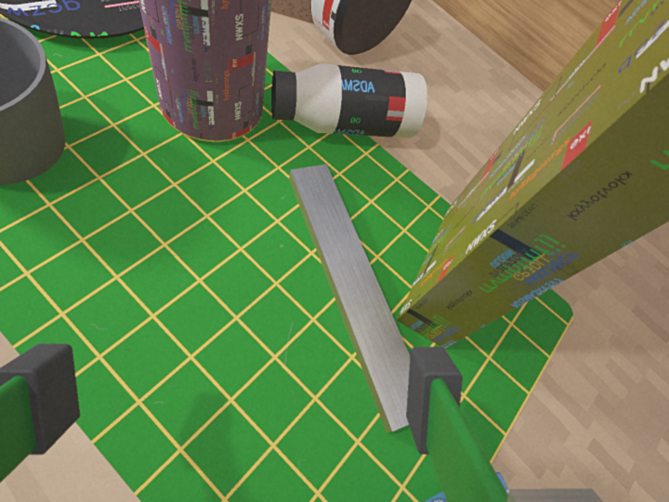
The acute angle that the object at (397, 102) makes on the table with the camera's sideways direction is 7°.
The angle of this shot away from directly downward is 31°.
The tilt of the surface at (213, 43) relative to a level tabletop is 90°.
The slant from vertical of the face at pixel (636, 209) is 0°.
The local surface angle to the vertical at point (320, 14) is 13°.
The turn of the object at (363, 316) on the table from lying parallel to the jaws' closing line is 69°.
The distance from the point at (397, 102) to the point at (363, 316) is 14 cm.
